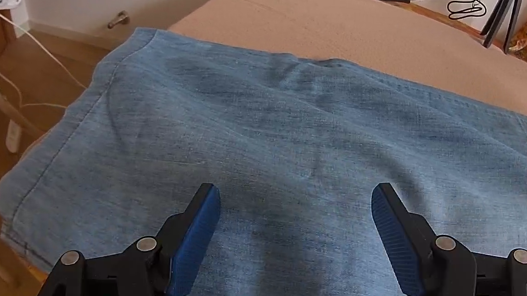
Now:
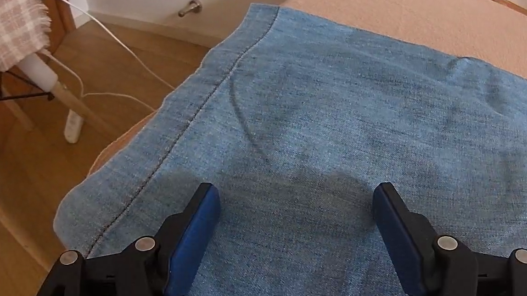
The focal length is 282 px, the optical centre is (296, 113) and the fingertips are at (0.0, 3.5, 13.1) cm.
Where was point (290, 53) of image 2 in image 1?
[153, 66]
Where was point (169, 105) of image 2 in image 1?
[68, 113]
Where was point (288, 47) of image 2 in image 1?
[153, 61]
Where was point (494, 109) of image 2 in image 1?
[322, 108]
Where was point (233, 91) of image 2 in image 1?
[109, 98]
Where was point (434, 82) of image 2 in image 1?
[259, 87]
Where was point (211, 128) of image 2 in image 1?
[93, 126]
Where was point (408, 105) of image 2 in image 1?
[230, 111]
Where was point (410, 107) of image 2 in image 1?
[231, 112]
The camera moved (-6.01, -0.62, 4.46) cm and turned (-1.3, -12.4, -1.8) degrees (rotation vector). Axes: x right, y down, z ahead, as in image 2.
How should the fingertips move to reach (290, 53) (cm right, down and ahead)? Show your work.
Match in image 1: (153, 66)
Lens distortion: too large to triangulate
Depth by eye ≈ 18.6 cm
Right of the camera = (x - centre x) * depth / focal length = (290 - 296) * 18.6 / 282 = -0.4 cm
Down from the camera = (y - centre y) * depth / focal length = (53 - 113) * 18.6 / 282 = -4.0 cm
Offset = (right, down, depth) - fingertips = (-0.4, -4.0, 18.6) - (0.0, 3.5, 13.1) = (-0.4, -7.5, 5.5) cm
If I closed now, would that point be between the fingertips? no
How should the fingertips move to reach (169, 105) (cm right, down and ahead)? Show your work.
Match in image 1: (68, 113)
Lens distortion: too large to triangulate
Depth by eye ≈ 15.0 cm
Right of the camera ≈ -7.3 cm
Down from the camera ≈ -0.4 cm
Offset = (right, down, depth) - fingertips = (-7.3, -0.4, 15.0) - (0.0, 3.5, 13.1) = (-7.3, -3.9, 1.9) cm
If I closed now, would that point be between the fingertips? no
